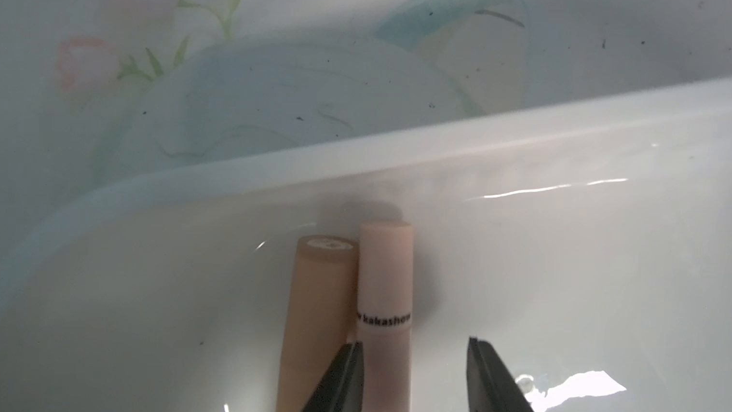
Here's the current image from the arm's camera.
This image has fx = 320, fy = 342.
Query: How far to the side of the end effector does the tan tube near [320, 306] lie?
A) right 30 mm B) left 30 mm
Result: B
Query: How close are the fingertips to the pink lipstick tube near [386, 284], distance-wise?
A) 75 mm B) 30 mm C) 48 mm D) 19 mm
Result: D
Query: Quick one: in the hand's frame, is the tan tube near [320, 306] up or down from the tool line, and how far, in millimeters?
Result: up 3 mm
Query: How far ahead, along the approach direction, is the tan tube near [320, 306] from the gripper fingers?
A) 91 mm B) 23 mm C) 11 mm D) 46 mm
Result: C
